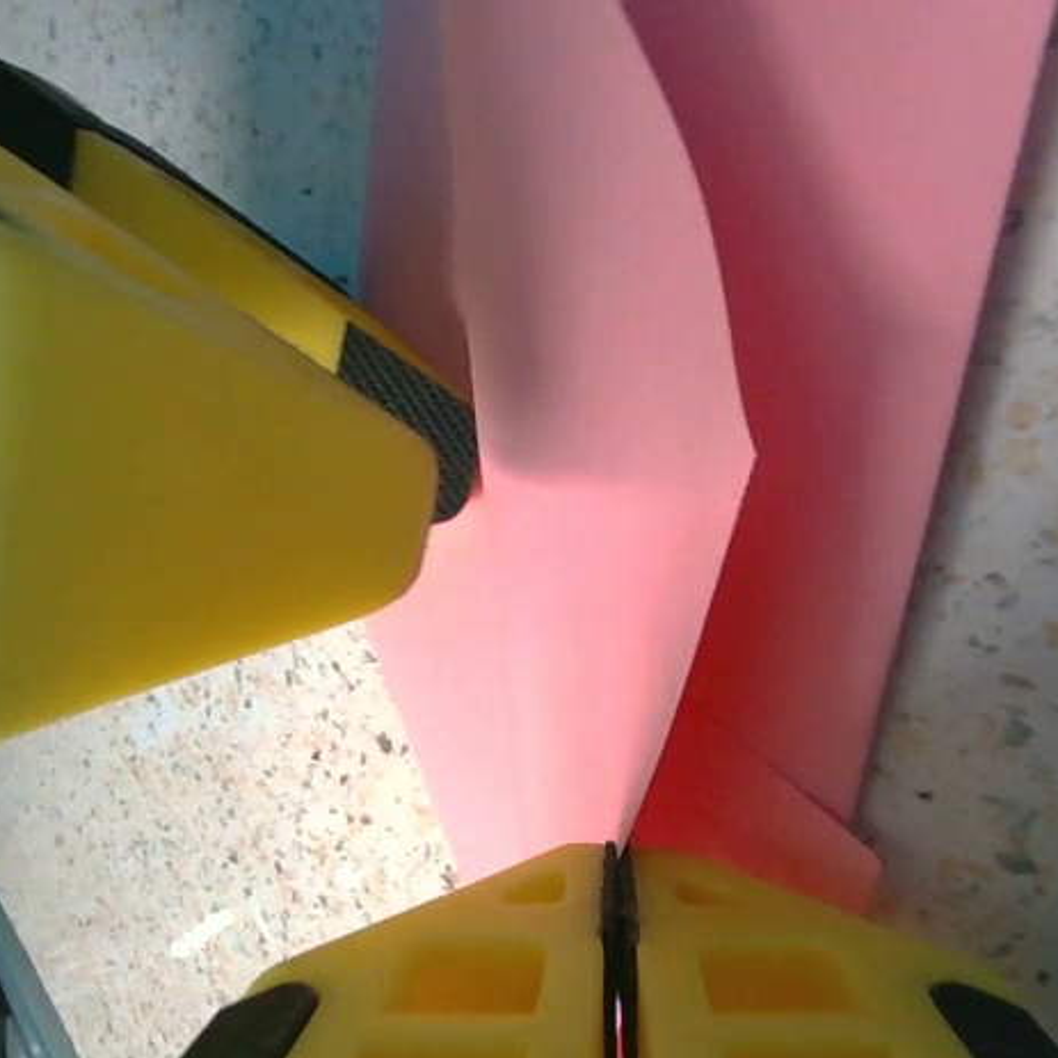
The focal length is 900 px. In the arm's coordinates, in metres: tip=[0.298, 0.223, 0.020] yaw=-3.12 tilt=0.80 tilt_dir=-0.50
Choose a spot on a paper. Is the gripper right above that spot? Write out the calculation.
Paper: at (677, 222)
Spot straight below the gripper: (695, 849)
Error right in the image ~ 0.007 m (measured in the arm's xy plane; from this camera angle, the point appears left of the landing spot)
Error up in the image ~ 0.066 m
Image right, in the arm's axes = (cos(yaw), sin(yaw)) = (cos(-3.12), sin(-3.12)) = (-1.000, -0.022)
Image up, in the arm's axes = (-sin(yaw), cos(yaw)) = (0.022, -1.000)
Move = error right * image right + error up * image up = 0.007 * (-1.000, -0.022) + 0.066 * (0.022, -1.000) = (-0.006, -0.066) m
New position = tip + move = (0.298, 0.223) + (-0.006, -0.066) = (0.292, 0.157) m
Distance to move = sqrt((-0.006)**2 + (-0.066)**2) = 0.066 m
Lined up (within 0.02 m)? 0.066 >= 0.02, so no
